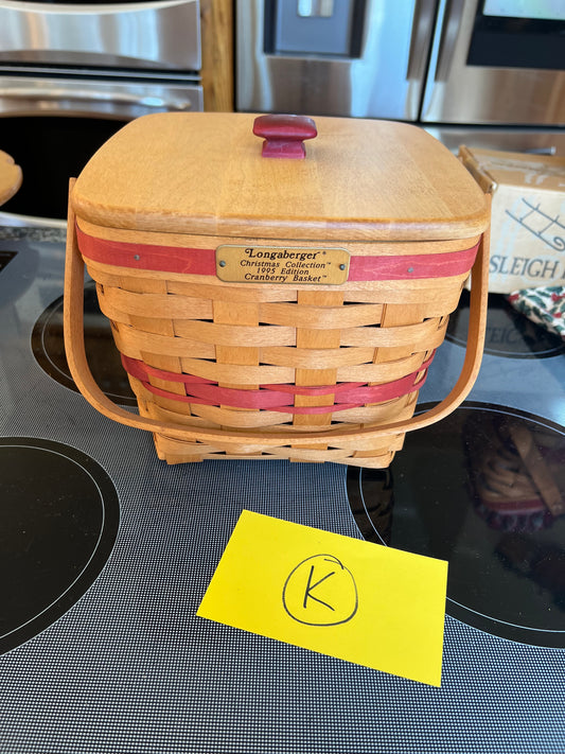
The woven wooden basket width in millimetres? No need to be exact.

207

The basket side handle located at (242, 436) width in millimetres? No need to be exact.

223

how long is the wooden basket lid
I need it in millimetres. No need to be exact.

196

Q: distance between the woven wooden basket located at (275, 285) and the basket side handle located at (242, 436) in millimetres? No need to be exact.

94

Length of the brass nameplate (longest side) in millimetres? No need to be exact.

60

